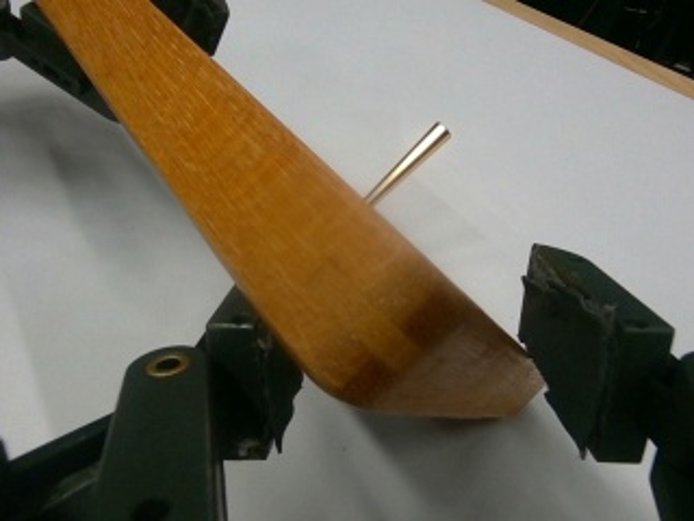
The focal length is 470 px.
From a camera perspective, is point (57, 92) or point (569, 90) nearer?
point (57, 92)

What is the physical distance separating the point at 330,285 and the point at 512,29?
405 mm

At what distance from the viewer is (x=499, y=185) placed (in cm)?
23.6

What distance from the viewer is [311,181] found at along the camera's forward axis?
0.072 metres

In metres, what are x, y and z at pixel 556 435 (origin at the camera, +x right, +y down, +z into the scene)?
(0.067, 0.055, 0.146)

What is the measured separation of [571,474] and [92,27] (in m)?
0.172

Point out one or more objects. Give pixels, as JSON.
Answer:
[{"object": "pin", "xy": [408, 163]}]

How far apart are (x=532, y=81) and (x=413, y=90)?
0.090 meters

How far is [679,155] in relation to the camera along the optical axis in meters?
0.266

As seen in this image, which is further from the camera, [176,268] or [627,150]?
[627,150]

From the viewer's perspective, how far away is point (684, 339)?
175 millimetres

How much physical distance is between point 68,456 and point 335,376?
37 mm

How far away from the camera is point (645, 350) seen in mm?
68

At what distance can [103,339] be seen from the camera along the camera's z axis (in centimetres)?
16.3

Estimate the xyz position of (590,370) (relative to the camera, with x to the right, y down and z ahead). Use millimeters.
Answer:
(41, 18, 76)

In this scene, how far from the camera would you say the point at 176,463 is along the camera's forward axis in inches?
2.10

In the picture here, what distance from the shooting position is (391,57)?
0.332m

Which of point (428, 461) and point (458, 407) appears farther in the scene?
point (428, 461)
